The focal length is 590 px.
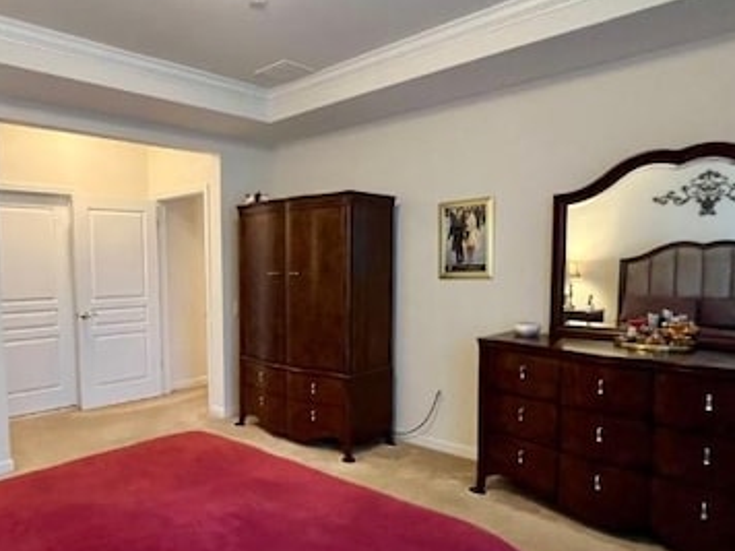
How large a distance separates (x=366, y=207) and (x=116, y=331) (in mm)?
2848

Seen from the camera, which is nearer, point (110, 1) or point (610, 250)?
point (110, 1)

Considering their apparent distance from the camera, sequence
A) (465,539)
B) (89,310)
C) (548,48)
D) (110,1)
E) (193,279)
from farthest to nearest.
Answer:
(193,279)
(89,310)
(548,48)
(110,1)
(465,539)

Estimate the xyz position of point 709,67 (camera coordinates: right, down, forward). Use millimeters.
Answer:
(1615, -1007, 3311)

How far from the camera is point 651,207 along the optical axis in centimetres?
344

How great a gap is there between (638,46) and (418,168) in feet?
4.79

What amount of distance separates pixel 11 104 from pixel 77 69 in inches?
23.4

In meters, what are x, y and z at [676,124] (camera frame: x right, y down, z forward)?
(1.53, -0.76, 3.42)

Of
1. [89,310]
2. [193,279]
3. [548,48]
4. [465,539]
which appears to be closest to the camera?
[465,539]

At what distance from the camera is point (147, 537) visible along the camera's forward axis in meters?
1.49

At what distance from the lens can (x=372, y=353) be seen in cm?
425

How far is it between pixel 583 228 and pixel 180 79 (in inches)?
102

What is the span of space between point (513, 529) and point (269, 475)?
1.61 meters

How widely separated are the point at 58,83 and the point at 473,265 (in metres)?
2.82

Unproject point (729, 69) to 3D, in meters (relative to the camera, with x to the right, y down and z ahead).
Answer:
(1.68, -0.98, 3.26)

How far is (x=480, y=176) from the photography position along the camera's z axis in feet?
13.4

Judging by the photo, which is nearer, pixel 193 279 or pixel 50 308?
pixel 50 308

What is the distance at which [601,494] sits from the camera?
3.05 metres

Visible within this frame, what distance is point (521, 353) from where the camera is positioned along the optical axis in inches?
133

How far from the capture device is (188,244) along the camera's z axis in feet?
19.9

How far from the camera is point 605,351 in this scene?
10.3 feet

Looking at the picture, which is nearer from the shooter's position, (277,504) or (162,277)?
(277,504)

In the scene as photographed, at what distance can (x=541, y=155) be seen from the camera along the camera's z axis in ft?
12.6
